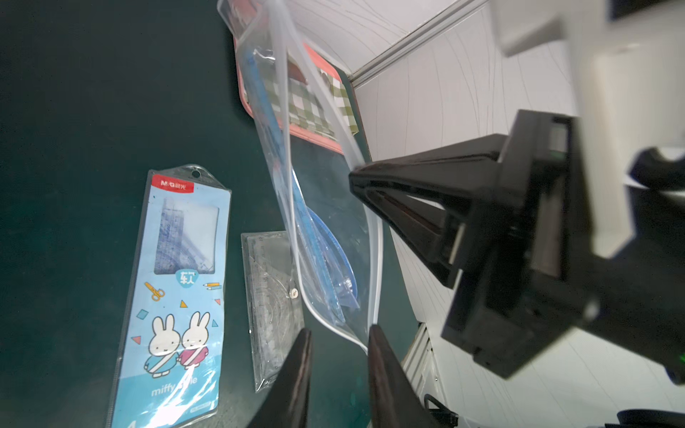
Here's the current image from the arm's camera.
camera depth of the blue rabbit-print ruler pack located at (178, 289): 23.2cm
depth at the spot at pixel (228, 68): 35.4cm
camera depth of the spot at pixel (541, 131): 10.6cm
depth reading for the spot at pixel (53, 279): 17.7cm
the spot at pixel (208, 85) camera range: 32.0cm
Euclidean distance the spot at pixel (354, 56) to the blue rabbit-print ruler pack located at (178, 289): 67.4cm
